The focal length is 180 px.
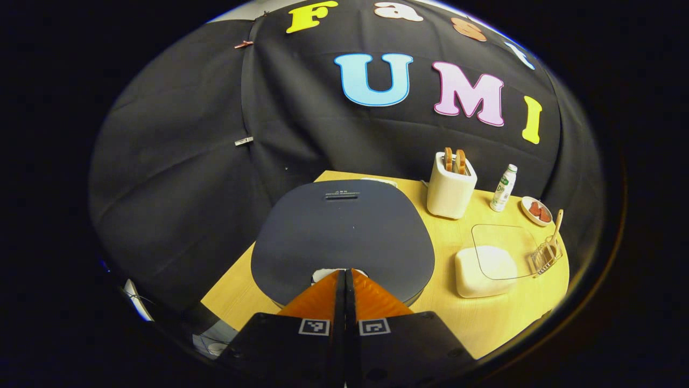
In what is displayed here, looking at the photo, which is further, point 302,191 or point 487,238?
point 487,238

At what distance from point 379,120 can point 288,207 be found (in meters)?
0.60

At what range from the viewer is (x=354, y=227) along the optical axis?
0.655ft

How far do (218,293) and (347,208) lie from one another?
0.40 metres

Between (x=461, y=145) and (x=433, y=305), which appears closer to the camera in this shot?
(x=433, y=305)

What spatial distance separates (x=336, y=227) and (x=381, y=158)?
622 mm

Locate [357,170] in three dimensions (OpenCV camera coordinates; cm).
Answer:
(5.6, -14.1, 81.2)

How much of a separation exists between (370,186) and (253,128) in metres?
0.81

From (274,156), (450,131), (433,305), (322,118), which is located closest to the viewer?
(433,305)

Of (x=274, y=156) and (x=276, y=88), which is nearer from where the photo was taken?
(x=276, y=88)

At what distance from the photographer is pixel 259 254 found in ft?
0.54

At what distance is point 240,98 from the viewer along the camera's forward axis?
628 millimetres

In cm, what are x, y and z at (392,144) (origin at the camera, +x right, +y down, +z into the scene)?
(20.3, -25.5, 69.7)

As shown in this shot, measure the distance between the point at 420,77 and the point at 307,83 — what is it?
484mm

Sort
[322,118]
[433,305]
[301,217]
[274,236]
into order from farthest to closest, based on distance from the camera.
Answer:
[322,118] → [433,305] → [301,217] → [274,236]

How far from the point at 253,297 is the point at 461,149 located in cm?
93.1

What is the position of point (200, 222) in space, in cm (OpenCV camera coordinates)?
(-66.1, 13.6, 57.0)

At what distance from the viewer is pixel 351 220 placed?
0.21 metres

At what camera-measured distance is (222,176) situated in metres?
0.67

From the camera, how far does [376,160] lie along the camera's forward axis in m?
0.76

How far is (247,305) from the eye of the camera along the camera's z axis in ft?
0.84

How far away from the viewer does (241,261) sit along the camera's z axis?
37.4 cm

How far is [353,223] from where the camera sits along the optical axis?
0.20 m
